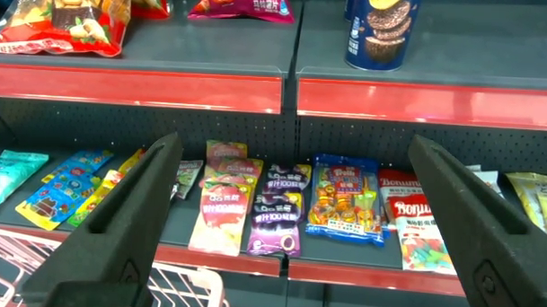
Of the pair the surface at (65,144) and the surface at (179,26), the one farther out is the surface at (65,144).
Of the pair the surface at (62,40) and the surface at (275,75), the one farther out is the surface at (62,40).
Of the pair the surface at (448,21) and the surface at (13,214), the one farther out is the surface at (13,214).
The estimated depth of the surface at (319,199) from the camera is 653 mm.
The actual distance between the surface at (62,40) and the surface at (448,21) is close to 542 mm.
